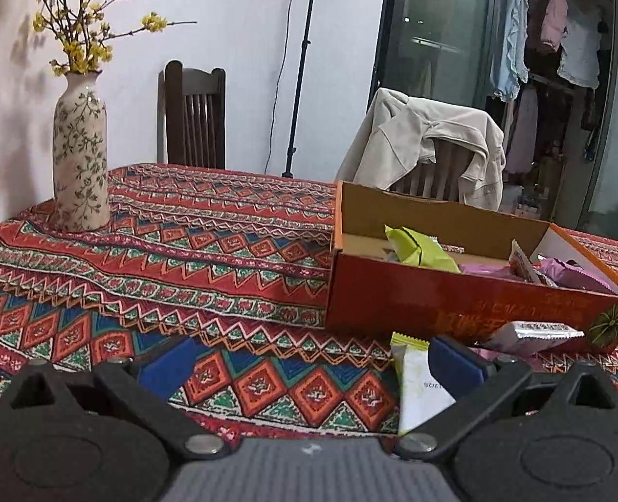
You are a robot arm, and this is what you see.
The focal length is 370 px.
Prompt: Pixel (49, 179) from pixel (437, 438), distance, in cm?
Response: It's about 57.8 centimetres.

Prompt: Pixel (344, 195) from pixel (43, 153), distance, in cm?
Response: It's about 44.4 centimetres.

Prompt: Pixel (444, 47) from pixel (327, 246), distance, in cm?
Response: It's about 199.6 centimetres.

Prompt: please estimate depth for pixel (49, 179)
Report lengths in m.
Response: That's 0.439 metres.

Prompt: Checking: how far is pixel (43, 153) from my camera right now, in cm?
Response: About 41.8 centimetres.

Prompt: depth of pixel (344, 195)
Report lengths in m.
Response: Maybe 0.476 metres.

